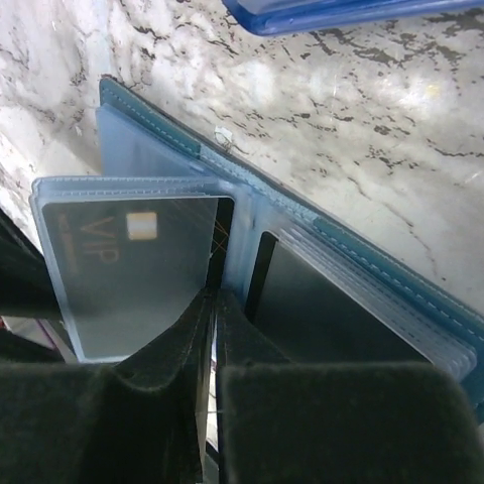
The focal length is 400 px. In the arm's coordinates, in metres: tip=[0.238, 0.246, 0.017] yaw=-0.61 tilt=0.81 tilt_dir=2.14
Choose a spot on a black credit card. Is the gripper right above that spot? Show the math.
Black credit card: at (295, 307)
Going straight down, the gripper lands at: (230, 287)
Offset right in the image ≈ 0.037 m
Offset up in the image ≈ 0.020 m (as if seen from straight overhead; perspective puts the point's pixel below the landing spot)
Image right, in the arm's axes = (cos(yaw), sin(yaw)) = (cos(-0.61), sin(-0.61)) = (0.820, -0.573)
Image up, in the arm's axes = (-sin(yaw), cos(yaw)) = (0.573, 0.820)
Move = offset right × image right + offset up × image up = 0.037 × (0.820, -0.573) + 0.020 × (0.573, 0.820) = (0.042, -0.005) m
Target = tip + move = (0.238, 0.246) + (0.042, -0.005) = (0.280, 0.241) m
Length of the move = √(0.042² + (-0.005)²) = 0.042 m
Lined up (within 0.02 m)? 0.042 ≥ 0.02, so no
